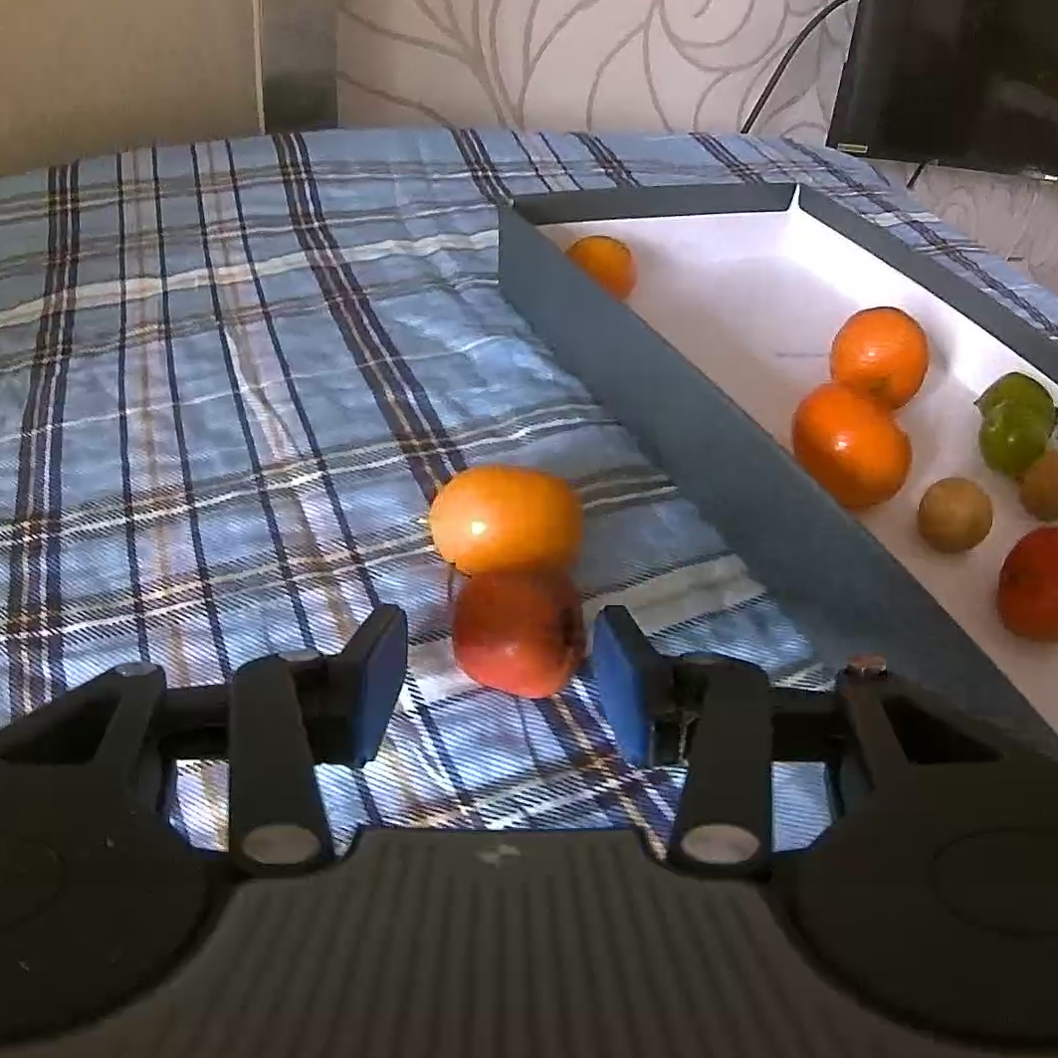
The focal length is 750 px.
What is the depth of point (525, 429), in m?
0.245
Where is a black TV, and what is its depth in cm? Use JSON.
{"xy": [1031, 6], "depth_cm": 56.9}
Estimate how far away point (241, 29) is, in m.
0.421
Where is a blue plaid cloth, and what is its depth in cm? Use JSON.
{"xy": [64, 424], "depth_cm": 23.2}
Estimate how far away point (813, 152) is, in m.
0.520
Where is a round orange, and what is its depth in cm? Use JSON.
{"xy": [495, 519], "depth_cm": 18.0}
